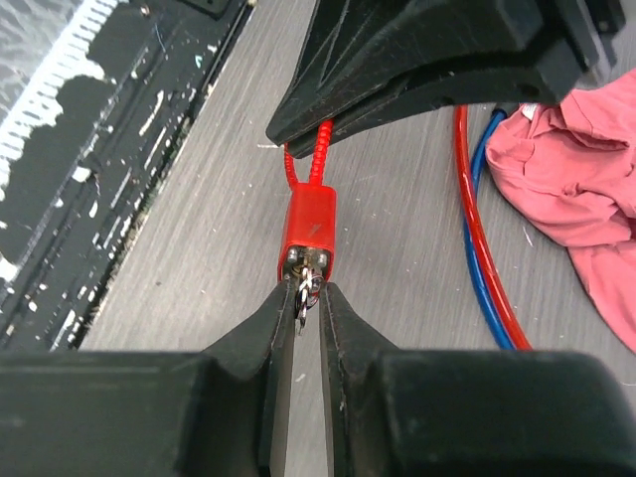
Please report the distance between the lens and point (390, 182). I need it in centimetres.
Depth: 40.6cm.

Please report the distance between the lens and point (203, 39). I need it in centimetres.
Depth: 39.0cm.

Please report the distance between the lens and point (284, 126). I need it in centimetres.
Depth: 18.1cm.

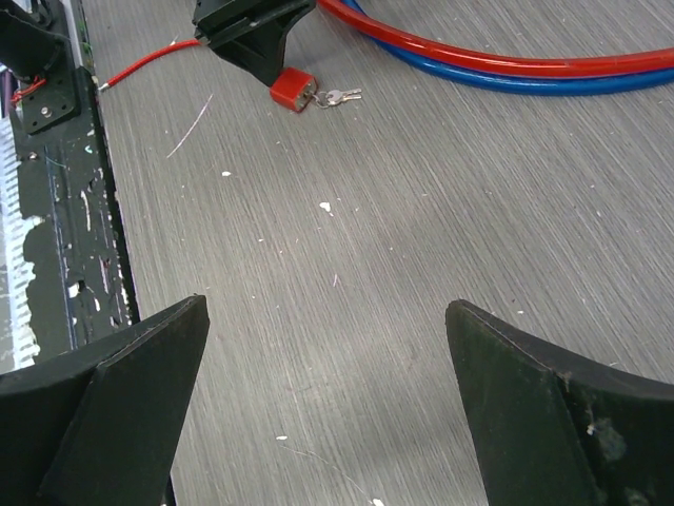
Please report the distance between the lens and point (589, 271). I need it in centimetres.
Depth: 28.4cm.

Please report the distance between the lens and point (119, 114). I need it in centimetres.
Depth: 44.6cm.

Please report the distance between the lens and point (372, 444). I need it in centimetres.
Depth: 28.8cm.

